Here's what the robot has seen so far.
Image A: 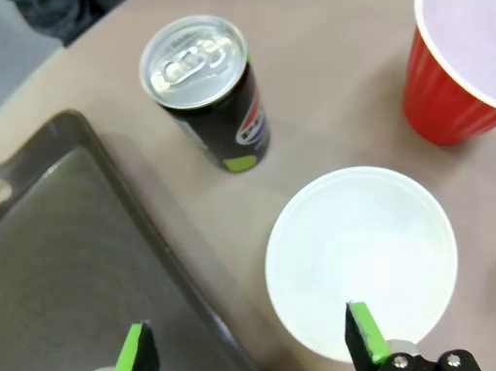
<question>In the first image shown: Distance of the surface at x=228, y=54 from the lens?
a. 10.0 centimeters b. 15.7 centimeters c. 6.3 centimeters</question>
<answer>b</answer>
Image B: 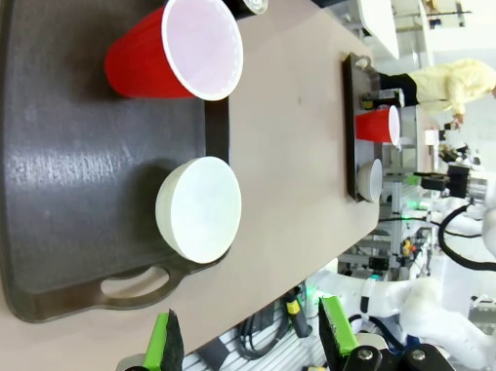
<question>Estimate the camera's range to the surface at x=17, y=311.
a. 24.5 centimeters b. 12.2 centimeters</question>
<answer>a</answer>
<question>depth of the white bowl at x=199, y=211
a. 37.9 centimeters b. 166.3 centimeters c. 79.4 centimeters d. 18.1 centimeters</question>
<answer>a</answer>
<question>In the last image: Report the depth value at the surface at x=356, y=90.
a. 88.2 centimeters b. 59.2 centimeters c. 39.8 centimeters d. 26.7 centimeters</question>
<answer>a</answer>
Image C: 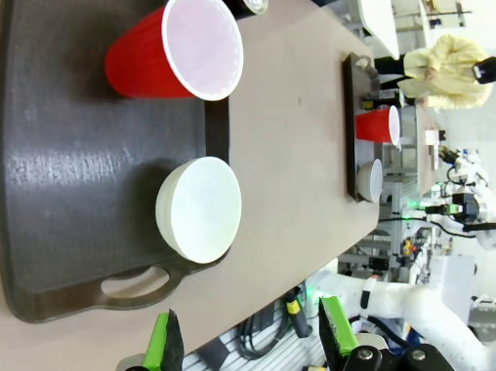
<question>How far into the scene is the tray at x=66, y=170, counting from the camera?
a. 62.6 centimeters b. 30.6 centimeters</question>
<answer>b</answer>
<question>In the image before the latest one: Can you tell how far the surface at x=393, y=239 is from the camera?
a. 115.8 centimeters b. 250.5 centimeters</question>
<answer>b</answer>
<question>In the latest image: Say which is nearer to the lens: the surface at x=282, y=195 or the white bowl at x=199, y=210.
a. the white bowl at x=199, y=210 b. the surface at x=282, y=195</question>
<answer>a</answer>
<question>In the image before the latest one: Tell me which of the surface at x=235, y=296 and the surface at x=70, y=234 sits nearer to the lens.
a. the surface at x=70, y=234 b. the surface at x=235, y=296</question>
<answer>a</answer>
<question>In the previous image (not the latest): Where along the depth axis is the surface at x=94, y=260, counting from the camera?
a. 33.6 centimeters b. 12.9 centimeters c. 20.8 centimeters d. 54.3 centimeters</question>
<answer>a</answer>
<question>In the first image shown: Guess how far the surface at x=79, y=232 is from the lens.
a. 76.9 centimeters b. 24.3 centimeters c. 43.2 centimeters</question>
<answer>b</answer>
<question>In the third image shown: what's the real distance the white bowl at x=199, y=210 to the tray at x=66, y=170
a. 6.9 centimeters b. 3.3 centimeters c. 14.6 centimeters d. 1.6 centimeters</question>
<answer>c</answer>
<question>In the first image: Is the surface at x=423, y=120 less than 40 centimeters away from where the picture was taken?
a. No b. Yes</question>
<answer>b</answer>
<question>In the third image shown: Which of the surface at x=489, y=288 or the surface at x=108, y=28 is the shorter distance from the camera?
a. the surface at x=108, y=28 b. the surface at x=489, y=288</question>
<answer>a</answer>
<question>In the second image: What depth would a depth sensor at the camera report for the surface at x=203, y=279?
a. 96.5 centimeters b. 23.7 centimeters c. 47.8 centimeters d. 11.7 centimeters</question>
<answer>c</answer>
